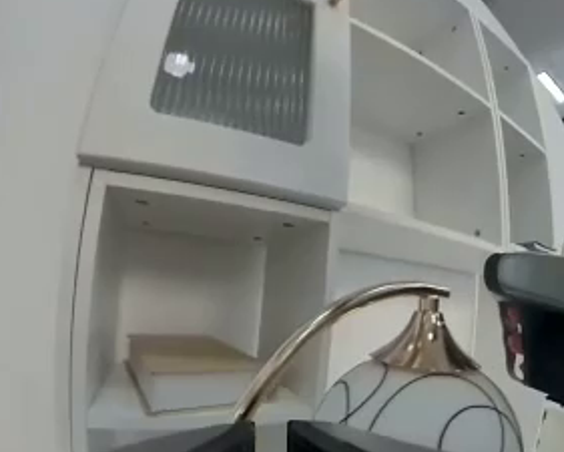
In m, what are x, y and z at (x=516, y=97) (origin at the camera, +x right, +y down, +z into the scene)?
(0.717, -0.418, 0.793)

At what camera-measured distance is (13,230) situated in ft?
1.041

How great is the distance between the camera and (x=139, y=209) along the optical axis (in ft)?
1.205

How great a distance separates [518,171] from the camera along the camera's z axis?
765 millimetres

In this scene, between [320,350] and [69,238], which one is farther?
[320,350]

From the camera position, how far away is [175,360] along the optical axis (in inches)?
12.25

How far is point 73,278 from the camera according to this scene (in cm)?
24.8

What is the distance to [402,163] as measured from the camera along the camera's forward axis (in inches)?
30.60

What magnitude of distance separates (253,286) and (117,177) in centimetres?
34.6

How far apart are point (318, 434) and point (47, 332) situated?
39.4 centimetres

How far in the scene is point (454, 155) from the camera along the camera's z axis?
673mm

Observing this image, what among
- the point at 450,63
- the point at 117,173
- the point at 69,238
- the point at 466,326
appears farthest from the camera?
the point at 466,326

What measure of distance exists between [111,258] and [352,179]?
1.748ft

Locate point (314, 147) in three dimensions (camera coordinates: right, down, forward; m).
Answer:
(0.038, -0.094, 0.362)

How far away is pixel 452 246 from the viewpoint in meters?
0.517

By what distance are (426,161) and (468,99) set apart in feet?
0.650

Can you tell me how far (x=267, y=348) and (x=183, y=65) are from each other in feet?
1.427

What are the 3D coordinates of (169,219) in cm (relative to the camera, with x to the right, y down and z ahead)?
(-16.3, -1.1, 42.6)

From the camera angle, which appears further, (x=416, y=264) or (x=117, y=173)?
(x=416, y=264)

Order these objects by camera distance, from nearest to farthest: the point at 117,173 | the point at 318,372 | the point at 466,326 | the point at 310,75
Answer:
the point at 117,173, the point at 318,372, the point at 310,75, the point at 466,326

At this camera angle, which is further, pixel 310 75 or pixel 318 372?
pixel 310 75

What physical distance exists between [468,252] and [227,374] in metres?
0.514

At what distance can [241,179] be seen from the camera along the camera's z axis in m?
0.321
